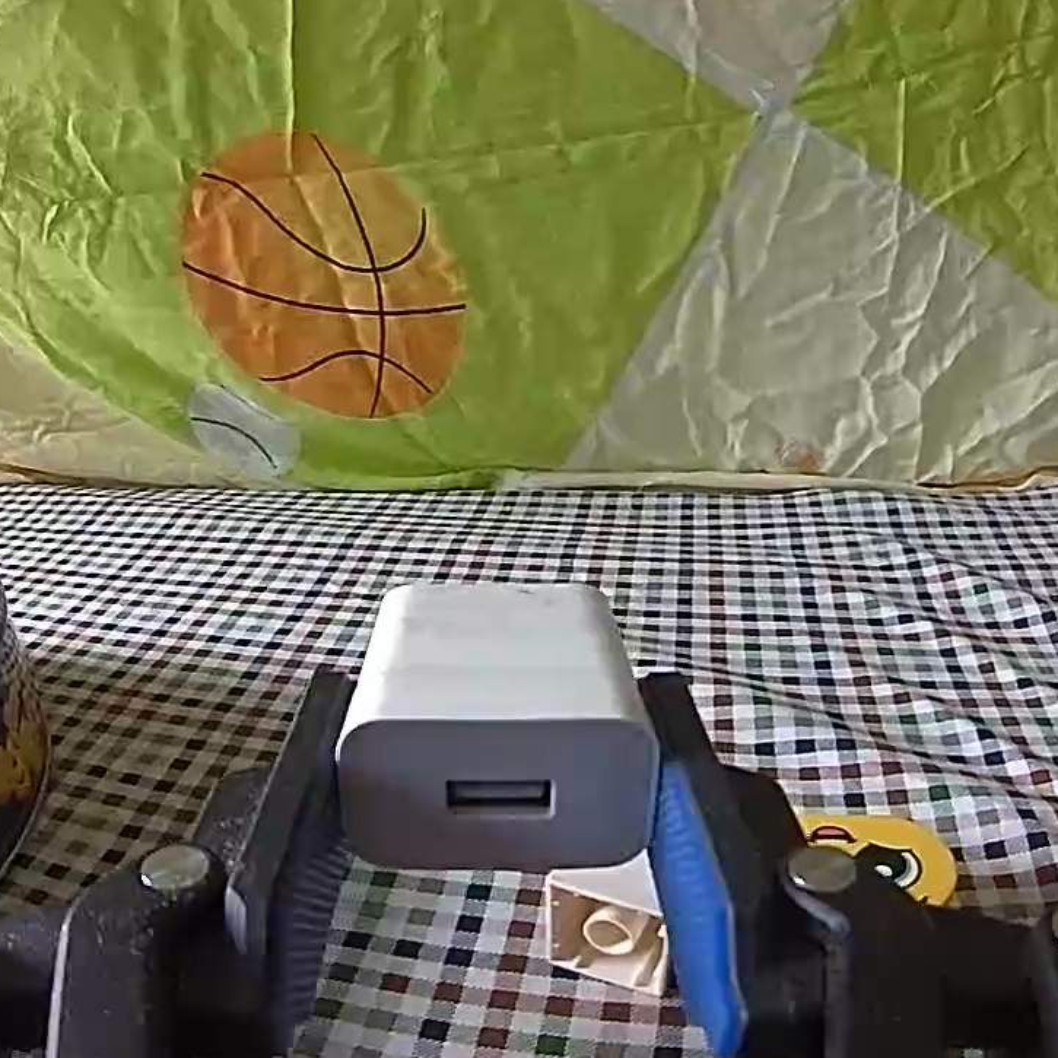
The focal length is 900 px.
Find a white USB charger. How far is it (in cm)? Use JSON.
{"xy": [499, 740], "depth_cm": 9.9}
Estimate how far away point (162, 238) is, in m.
0.461
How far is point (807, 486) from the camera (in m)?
0.485
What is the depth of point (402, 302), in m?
0.464
